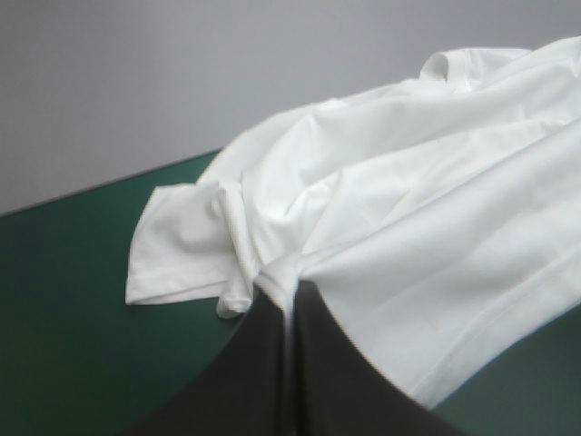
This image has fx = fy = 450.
Between the point at (x=217, y=323) and the point at (x=352, y=72), the one lying at greater depth is the point at (x=352, y=72).
The depth of the point at (x=200, y=55) is 0.502 meters.
The point at (x=361, y=25) is at a depth of 0.522 meters.
The actual distance between the point at (x=95, y=173) and the point at (x=352, y=72) is close to 0.283 meters.
In the comparison between the point at (x=92, y=343) and the point at (x=95, y=173), the closer to the camera is the point at (x=92, y=343).
